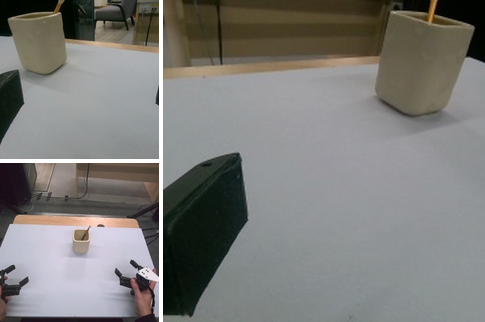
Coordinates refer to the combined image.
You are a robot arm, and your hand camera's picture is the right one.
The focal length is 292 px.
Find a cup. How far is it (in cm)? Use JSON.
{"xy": [423, 62], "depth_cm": 32.1}
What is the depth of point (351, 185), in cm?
23.8
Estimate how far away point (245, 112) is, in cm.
31.0
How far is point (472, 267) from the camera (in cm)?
19.0
